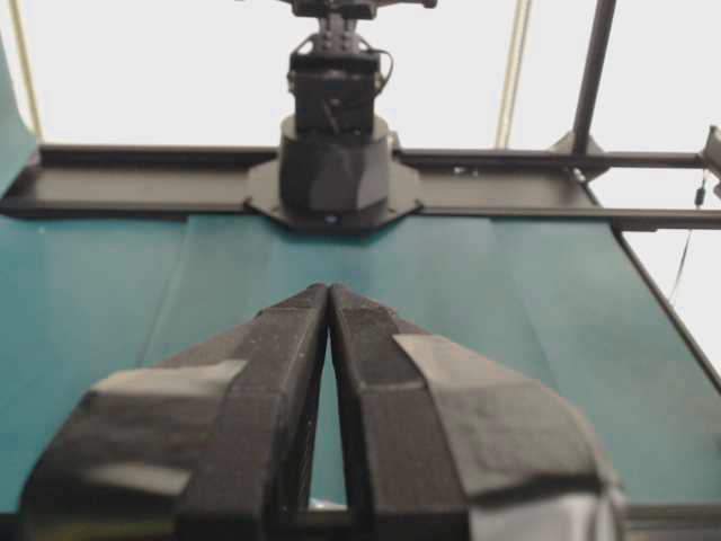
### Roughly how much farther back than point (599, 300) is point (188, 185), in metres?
0.200 meters.

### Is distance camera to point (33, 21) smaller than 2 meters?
Yep.

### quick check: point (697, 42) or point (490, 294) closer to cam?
Point (490, 294).

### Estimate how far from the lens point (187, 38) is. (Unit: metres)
1.282 meters.

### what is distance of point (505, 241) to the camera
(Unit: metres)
0.749 meters.

